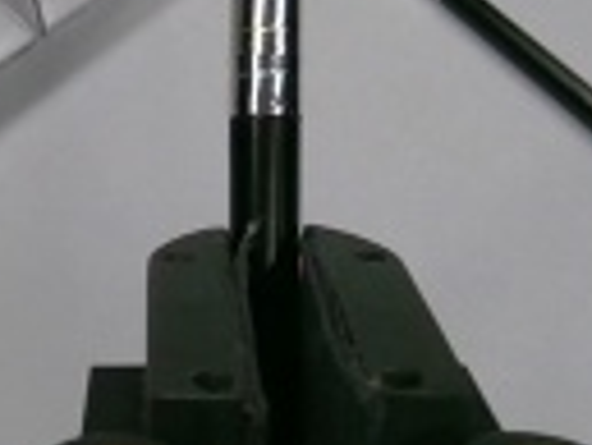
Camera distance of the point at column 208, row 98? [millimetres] 258 millimetres.
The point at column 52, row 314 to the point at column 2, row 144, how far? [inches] 2.0 inches.
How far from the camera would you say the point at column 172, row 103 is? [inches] 10.1 inches.
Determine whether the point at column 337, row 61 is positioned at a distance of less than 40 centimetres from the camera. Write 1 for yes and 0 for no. 1
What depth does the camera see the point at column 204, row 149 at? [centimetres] 25.0 centimetres.
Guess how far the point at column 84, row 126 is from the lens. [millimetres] 252 millimetres.
